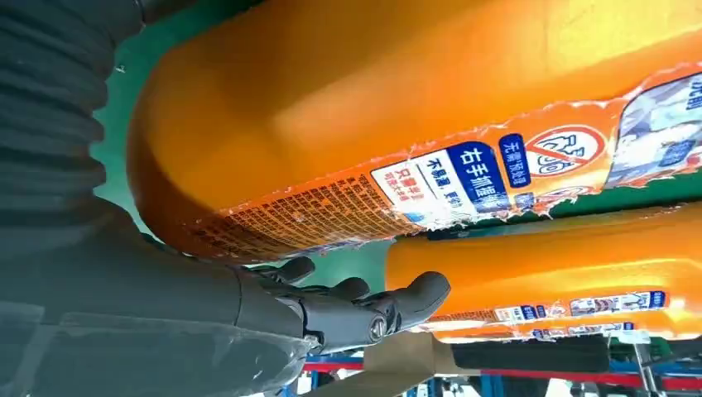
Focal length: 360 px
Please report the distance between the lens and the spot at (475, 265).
About 25.5 cm from the camera.

